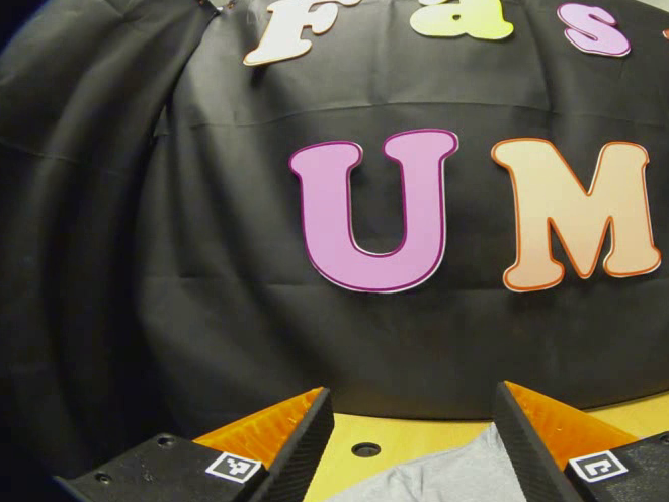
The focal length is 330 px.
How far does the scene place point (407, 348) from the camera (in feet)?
1.804

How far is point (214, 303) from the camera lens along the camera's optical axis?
64.1cm

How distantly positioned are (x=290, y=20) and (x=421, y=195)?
66.1cm

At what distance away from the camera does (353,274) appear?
0.573 m

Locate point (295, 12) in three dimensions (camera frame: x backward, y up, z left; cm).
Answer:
(-65.4, 72.0, 16.5)

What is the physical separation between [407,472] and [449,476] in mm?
65

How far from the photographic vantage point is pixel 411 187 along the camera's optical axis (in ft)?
1.756

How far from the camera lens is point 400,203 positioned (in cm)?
55.4

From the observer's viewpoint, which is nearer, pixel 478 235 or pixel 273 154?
pixel 478 235

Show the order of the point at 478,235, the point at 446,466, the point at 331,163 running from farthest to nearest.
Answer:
the point at 331,163 > the point at 478,235 > the point at 446,466

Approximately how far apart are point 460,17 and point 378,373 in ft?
2.960

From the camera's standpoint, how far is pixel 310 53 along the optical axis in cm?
62.1

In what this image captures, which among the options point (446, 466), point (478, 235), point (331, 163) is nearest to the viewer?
point (446, 466)

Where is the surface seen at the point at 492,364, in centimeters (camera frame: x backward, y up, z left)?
(-49.3, -23.6, -26.9)

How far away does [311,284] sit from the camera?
598 mm

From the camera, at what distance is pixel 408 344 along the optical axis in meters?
0.549

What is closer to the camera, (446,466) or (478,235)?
(446,466)

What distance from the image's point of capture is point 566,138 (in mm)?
447

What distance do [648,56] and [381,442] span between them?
1185 mm

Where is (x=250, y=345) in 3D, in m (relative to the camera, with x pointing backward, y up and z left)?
(-0.632, -0.217, 0.182)

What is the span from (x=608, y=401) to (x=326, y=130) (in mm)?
824

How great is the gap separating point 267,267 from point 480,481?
1.825ft

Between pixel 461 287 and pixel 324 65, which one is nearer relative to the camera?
pixel 461 287
